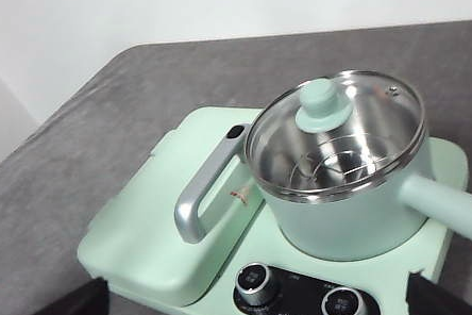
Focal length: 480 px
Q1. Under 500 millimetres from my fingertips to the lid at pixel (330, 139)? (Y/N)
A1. Y

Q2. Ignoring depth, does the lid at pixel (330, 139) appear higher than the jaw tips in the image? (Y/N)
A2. Y

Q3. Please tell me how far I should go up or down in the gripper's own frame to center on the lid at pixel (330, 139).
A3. 43 millimetres down

